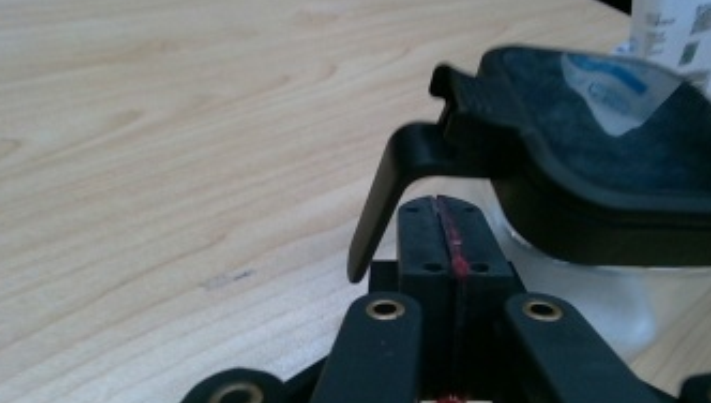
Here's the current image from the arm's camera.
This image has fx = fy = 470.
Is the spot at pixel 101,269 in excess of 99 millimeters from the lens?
yes
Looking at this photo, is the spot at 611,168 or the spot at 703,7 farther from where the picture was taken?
the spot at 703,7
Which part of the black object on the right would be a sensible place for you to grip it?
The thin bent arm on its left side
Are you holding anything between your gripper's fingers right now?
No, the gripper's fingers look closed together with no object held between them.
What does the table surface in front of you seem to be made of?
Light wood or wood-look laminate
